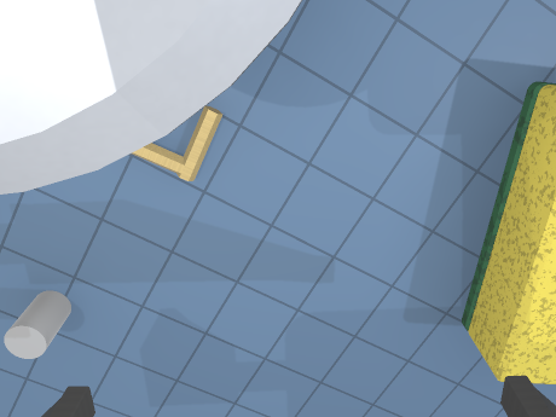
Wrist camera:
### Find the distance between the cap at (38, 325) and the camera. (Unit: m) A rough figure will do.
0.16

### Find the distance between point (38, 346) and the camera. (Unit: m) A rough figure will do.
0.16

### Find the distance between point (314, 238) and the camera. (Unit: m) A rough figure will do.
0.17

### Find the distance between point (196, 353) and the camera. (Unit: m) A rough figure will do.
0.19

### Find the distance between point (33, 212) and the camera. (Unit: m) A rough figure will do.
0.16

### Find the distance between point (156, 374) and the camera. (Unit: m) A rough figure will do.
0.19

